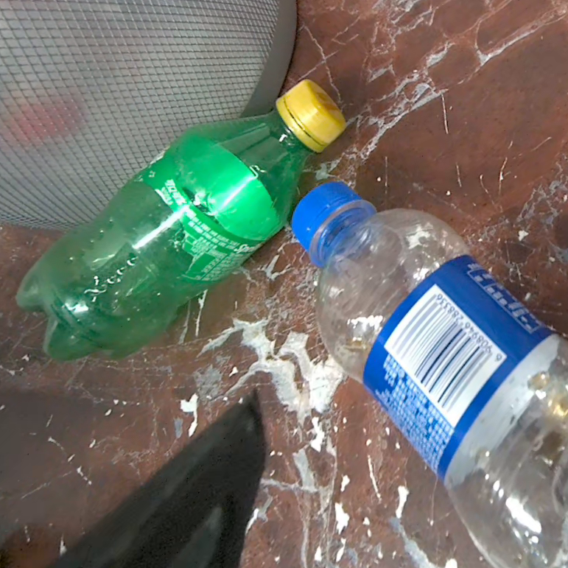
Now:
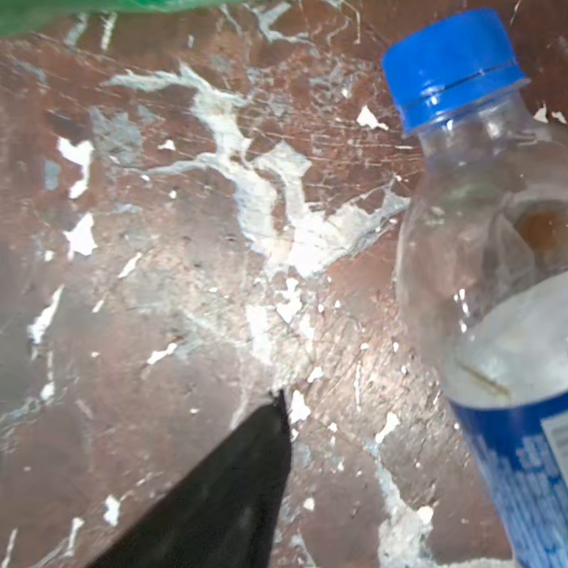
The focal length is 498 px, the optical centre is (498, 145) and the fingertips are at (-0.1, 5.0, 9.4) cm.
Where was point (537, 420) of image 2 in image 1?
[382, 346]
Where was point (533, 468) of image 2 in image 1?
[395, 381]
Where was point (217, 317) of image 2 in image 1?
[278, 473]
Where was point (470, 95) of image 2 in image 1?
[326, 218]
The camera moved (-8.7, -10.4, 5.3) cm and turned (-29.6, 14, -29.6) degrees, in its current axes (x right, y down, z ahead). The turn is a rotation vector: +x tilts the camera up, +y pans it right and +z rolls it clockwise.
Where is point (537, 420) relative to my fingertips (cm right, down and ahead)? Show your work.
Match in image 1: (382, 346)
Lens distortion: small
With the camera's turn undone = (382, 346) rotated by (29.6, -14, 29.6) degrees = (228, -27)
Disparity in y = -27 - 420 = -447 px
Pixels from centre = -27 - 145 = -172 px
Depth = (focal length * move down - pixels from centre * move ahead) / disparity = (498 * (-10.4) - (-172) * 5.3) / (-447) = (-5179.2 - (-911.6)) / (-447) = -4267.6 / (-447) = 9.5 cm
Right of the camera ~ 0.8 cm
Down from the camera ~ 4.9 cm
From the fingertips = (right, down, depth) - fingertips = (0.8, 4.9, 9.5) - (-0.1, 5.0, 9.4) = (0.9, -0.1, 0.1) cm
Between the fingers? yes
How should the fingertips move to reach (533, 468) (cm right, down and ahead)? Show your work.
Match in image 1: (395, 381)
Lens distortion: small
With the camera's turn undone = (395, 381) rotated by (29.6, -14, 29.6) degrees = (231, 12)
Disparity in y = 12 - 468 = -456 px
Pixels from centre = 12 - 145 = -133 px
Depth = (focal length * move down - pixels from centre * move ahead) / disparity = (498 * (-10.4) - (-133) * 5.3) / (-456) = (-5179.2 - (-704.9)) / (-456) = -4474.3 / (-456) = 9.8 cm
Right of the camera ~ 0.7 cm
Down from the camera ~ 6.0 cm
From the fingertips = (right, down, depth) - fingertips = (0.7, 6.0, 9.8) - (-0.1, 5.0, 9.4) = (0.8, 1.0, 0.4) cm
Between the fingers? maybe
